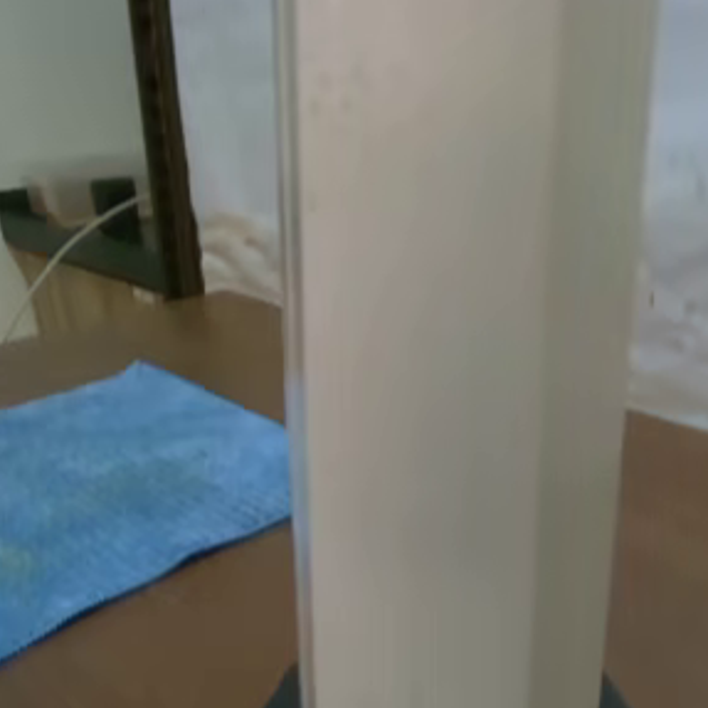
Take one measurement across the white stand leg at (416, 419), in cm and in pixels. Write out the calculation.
Real size ~ 2.3 cm
Endpoints: (292, 419), (622, 419)
Size in the image = 622 - 292 = 330 px
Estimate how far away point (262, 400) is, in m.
0.603
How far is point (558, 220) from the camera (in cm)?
4.9
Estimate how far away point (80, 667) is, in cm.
34.4
